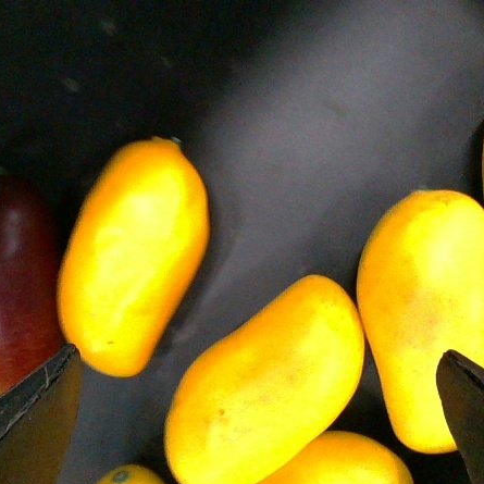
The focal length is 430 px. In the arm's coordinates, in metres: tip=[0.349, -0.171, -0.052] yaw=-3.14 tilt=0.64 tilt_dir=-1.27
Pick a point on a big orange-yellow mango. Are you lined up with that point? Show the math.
Big orange-yellow mango: pixel (432, 285)
Where the gripper would land if it went straight down: (286, 335)
Error right in the image: about 0.059 m
Error up in the image: about 0.023 m
Image right, in the arm's axes = (cos(yaw), sin(yaw)) = (cos(-3.14), sin(-3.14)) = (-1.000, -0.002)
Image up, in the arm's axes = (-sin(yaw), cos(yaw)) = (0.002, -1.000)
Move = error right * image right + error up * image up = 0.059 * (-1.000, -0.002) + 0.023 * (0.002, -1.000) = (-0.059, -0.023) m
New position = tip + move = (0.349, -0.171) + (-0.059, -0.023) = (0.290, -0.194) m
Distance to move = sqrt((-0.059)^2 + (-0.023)^2) = 0.063 m
Lined up (within 0.02 m)? 0.063 >= 0.02, so no
